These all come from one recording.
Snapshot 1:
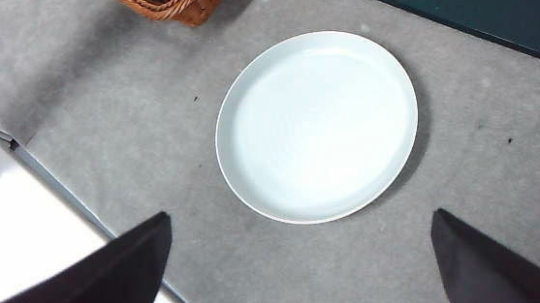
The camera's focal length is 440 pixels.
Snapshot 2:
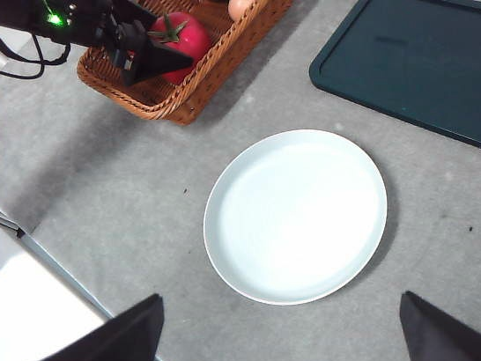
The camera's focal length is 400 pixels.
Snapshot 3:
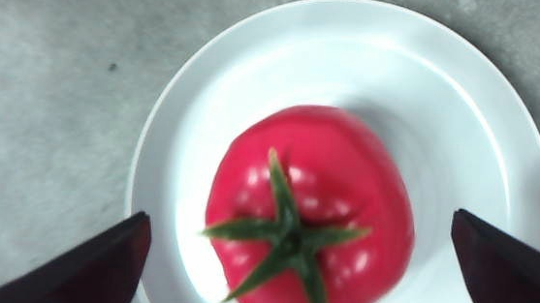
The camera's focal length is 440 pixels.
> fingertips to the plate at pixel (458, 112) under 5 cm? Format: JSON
{"answer": false}
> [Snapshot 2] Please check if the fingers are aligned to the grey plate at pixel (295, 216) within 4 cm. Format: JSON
{"answer": false}
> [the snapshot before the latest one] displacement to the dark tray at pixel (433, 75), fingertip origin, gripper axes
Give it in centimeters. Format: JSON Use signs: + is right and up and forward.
{"right_cm": 15.9, "up_cm": 5.3, "forward_cm": 33.6}
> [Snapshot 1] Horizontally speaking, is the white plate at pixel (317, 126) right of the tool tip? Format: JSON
{"answer": true}
